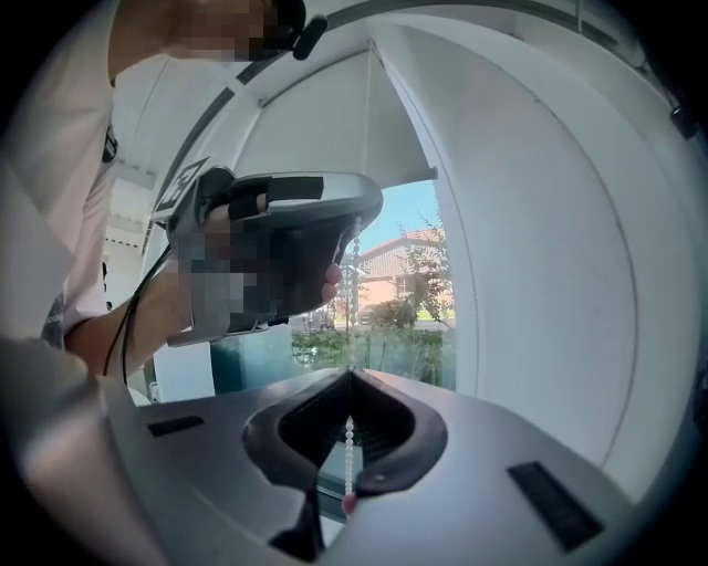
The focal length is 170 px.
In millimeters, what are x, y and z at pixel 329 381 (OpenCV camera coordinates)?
(-12, 43, 68)

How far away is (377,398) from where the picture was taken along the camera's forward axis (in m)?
0.062

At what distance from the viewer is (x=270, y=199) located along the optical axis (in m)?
0.105

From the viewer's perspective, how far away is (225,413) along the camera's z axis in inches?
1.46

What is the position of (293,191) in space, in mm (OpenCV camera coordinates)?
(-44, -66, 107)

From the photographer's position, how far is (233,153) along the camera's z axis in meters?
0.556

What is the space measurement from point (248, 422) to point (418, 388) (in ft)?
0.208

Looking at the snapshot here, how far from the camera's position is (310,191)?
0.358ft

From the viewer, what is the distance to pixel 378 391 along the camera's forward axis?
6.2 cm

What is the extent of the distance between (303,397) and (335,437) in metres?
0.036

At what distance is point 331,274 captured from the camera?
132 millimetres

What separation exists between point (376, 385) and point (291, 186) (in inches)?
5.25

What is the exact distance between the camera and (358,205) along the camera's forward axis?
0.118 m

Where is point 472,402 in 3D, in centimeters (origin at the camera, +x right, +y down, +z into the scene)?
(4.3, 4.3, 4.6)

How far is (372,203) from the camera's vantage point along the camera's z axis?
0.120 meters
